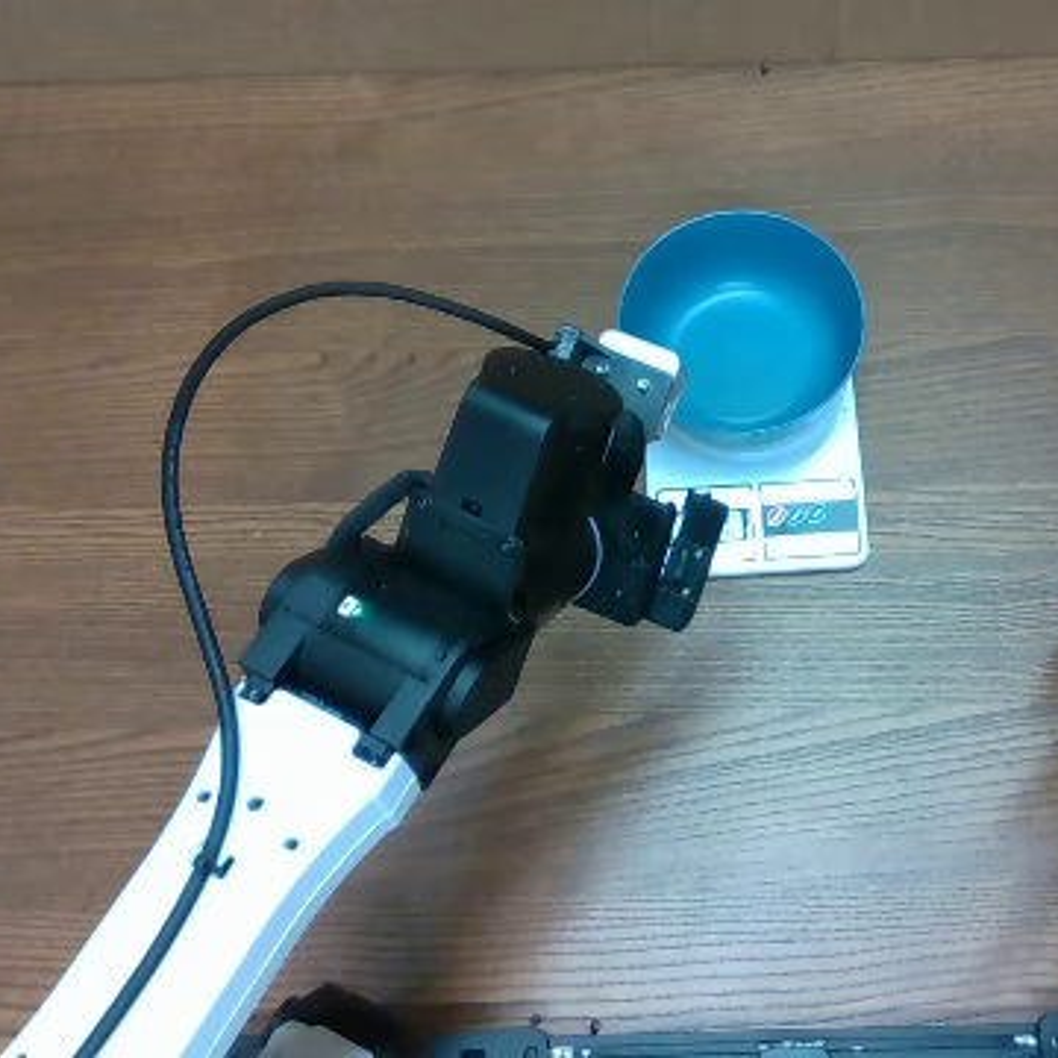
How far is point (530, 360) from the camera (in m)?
0.534
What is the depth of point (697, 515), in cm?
64.5
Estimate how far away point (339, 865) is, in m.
0.462
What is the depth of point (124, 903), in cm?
42.6
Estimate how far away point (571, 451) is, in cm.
51.4
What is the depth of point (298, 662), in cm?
46.1
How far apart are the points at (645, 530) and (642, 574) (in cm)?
2.2
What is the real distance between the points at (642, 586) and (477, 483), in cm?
14.9
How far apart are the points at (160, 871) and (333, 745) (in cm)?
6.6
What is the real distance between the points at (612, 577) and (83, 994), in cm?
29.3
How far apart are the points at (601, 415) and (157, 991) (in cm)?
24.7
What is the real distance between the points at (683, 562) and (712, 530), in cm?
2.1
